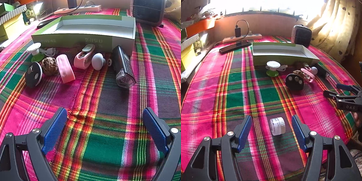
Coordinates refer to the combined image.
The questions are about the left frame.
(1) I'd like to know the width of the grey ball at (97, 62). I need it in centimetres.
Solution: roughly 2.2 centimetres
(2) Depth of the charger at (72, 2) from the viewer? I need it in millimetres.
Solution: The depth is 438 millimetres.
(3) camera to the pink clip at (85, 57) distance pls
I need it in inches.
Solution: About 6.1 inches.
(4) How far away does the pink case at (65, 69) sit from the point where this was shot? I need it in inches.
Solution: Depth: 5.5 inches.
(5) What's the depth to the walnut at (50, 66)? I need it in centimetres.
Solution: I'd estimate 14.6 centimetres.
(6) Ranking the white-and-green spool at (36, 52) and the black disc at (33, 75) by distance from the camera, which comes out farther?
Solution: I'd go with the white-and-green spool.
